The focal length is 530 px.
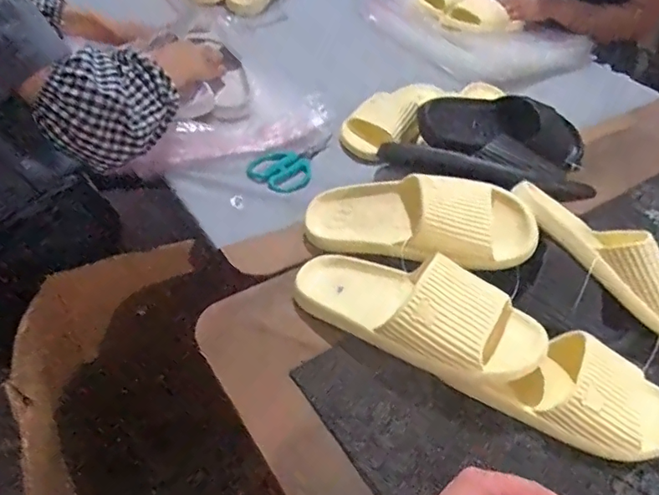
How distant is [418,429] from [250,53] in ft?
3.03

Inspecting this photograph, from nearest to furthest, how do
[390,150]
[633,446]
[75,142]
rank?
[633,446], [75,142], [390,150]

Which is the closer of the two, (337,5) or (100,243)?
(100,243)

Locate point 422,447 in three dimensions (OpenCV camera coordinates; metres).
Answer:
(0.085, 0.182, 0.484)

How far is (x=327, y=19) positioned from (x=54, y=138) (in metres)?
0.91

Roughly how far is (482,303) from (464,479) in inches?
7.34

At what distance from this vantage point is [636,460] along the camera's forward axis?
490mm

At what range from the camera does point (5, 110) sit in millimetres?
574

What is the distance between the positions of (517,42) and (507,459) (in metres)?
0.89

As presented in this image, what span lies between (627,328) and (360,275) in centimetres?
29.5

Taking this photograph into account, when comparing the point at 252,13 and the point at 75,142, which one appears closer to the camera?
the point at 75,142

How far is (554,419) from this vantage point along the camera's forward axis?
48.8cm

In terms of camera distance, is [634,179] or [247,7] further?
[247,7]

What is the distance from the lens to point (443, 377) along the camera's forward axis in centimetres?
50.1

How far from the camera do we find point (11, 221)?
2.431 ft

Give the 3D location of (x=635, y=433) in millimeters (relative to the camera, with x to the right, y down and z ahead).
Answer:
(283, 173, 495)

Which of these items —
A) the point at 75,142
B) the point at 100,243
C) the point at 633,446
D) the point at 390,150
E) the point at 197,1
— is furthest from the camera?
the point at 197,1

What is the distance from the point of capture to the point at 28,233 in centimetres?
78.1

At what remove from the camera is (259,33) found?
1.16 metres

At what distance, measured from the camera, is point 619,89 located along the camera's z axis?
40.87 inches

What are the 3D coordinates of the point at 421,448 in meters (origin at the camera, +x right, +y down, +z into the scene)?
(0.083, 0.183, 0.484)

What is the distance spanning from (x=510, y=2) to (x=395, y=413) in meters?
0.98

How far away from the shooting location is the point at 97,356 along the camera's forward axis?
0.64 metres
